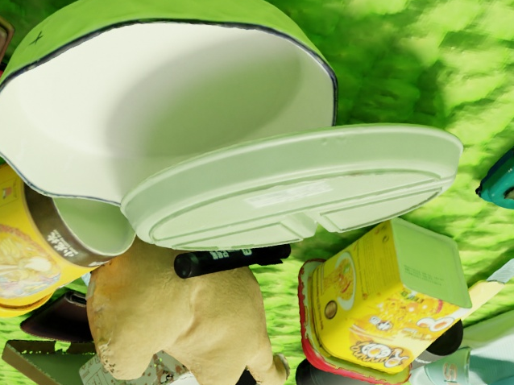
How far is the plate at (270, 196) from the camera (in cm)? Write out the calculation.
Opposite edges: (121, 211), (462, 148)
Physical size across the view ≈ 23.5 cm
Size in the image = √((462 − 121)² + (211 − 148)²) = 347 px
Focal length ≈ 740 px
Distance = focal length × physical size ÷ size in the image = 740 × 23.5 ÷ 347 = 50.1 cm
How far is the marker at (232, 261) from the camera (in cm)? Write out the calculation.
Opposite edges: (173, 267), (291, 249)
Physical size across the view ≈ 9.9 cm
Size in the image = √((291 − 173)² + (267 − 249)²) = 119 px
Distance = focal length × physical size ÷ size in the image = 740 × 9.9 ÷ 119 = 61.6 cm
